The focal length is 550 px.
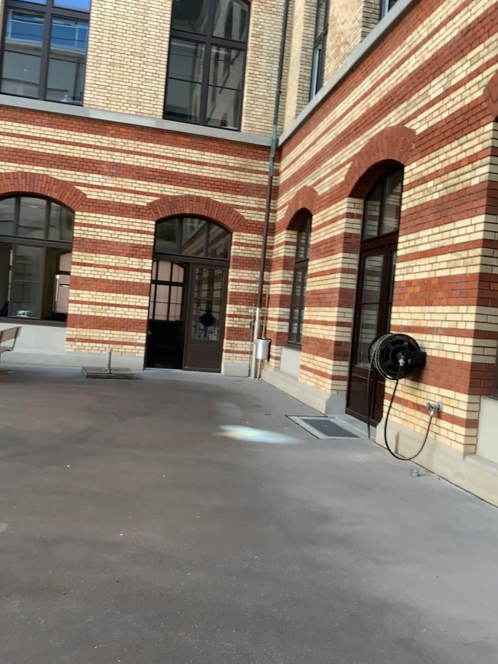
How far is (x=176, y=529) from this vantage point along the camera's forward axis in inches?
135

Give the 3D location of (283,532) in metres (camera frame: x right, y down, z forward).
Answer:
(0.21, 1.27, 3.48)

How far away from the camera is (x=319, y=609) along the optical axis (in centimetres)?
258

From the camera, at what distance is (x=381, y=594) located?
2.77 meters

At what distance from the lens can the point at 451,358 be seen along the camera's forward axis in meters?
4.99

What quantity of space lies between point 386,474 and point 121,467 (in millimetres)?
2249

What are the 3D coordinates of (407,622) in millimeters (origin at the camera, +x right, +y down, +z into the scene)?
(716, 1332, 2521)

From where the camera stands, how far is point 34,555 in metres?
2.95

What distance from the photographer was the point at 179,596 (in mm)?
2633

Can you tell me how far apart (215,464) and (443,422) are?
6.82ft

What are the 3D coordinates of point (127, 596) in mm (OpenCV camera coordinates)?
(-579, 1254, 2604)

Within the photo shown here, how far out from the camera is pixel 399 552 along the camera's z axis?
3268 millimetres

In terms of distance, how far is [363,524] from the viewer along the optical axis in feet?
12.1

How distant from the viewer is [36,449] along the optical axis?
195 inches

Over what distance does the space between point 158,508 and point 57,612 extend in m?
1.33
